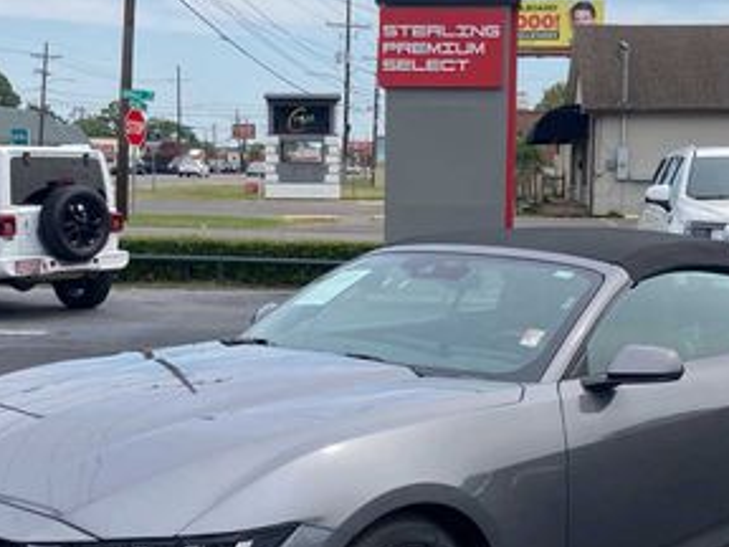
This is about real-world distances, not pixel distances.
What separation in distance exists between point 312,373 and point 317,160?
174ft

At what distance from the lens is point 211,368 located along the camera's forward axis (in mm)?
4348

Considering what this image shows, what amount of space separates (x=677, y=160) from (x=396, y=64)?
380 centimetres

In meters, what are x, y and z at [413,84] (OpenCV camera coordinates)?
(0.59, -2.25, 15.72)

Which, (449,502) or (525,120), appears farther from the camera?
(525,120)

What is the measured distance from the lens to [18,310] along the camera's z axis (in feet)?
50.1

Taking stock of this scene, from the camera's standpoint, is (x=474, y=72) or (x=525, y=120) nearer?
(x=474, y=72)

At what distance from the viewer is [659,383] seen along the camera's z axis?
14.2 ft

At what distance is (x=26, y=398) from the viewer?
404 centimetres

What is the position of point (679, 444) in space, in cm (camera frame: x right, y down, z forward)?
(106, 57, 435)

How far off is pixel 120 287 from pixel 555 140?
29463mm

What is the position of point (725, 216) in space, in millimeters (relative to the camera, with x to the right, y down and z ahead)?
(3146, -495, 11362)

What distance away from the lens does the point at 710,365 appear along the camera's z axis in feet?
15.2

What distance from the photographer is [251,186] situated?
61080 mm

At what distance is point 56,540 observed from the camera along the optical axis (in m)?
3.16

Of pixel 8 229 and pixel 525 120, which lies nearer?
pixel 8 229

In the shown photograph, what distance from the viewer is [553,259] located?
4694 mm

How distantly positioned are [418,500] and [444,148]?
1262 centimetres

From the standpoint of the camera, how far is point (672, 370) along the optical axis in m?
4.01

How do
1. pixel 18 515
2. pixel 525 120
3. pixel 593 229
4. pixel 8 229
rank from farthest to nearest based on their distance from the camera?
pixel 525 120
pixel 8 229
pixel 593 229
pixel 18 515

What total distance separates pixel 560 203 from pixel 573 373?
140ft

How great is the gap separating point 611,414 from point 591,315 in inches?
14.0

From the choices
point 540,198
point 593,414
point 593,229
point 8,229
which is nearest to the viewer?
point 593,414
